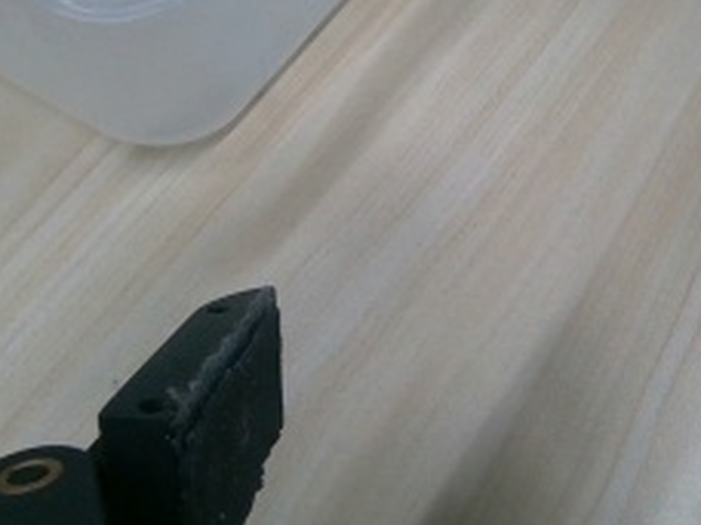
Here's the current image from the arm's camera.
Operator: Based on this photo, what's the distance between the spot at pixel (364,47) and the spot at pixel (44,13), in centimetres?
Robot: Approx. 8.7 cm.
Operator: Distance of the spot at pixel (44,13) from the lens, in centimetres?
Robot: Approx. 11.7 cm.
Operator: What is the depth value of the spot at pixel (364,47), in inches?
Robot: Approx. 7.2 in.
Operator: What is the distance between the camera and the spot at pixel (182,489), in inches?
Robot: Approx. 2.7 in.
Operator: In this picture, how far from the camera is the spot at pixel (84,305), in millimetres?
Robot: Approx. 153 mm.
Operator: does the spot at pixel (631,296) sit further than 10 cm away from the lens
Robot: Yes.
